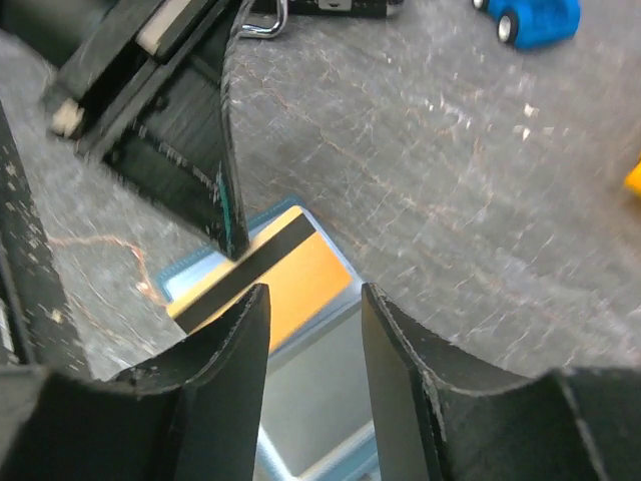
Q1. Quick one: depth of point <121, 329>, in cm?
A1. 25.1 cm

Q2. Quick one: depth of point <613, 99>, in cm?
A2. 33.6 cm

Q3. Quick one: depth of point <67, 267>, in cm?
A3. 27.1 cm

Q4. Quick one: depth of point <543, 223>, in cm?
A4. 28.3 cm

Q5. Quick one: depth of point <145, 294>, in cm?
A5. 26.2 cm

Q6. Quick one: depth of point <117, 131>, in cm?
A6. 17.3 cm

